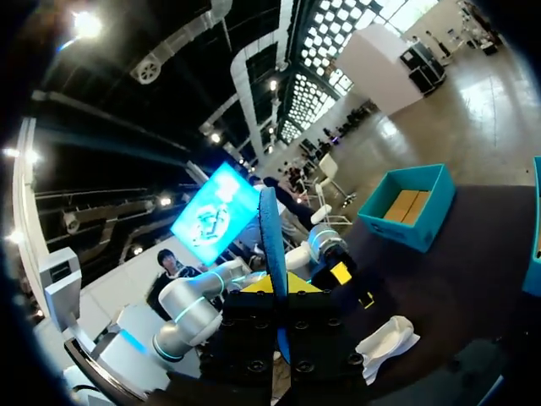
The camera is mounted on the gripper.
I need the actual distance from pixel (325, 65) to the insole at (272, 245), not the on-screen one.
7.37 m.
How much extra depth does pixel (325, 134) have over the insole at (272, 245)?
6.52 m.
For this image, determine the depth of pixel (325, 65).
4.92 m.
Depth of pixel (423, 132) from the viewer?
2.30 m.
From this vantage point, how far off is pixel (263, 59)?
4.16 m.
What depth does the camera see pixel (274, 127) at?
6.73 m.
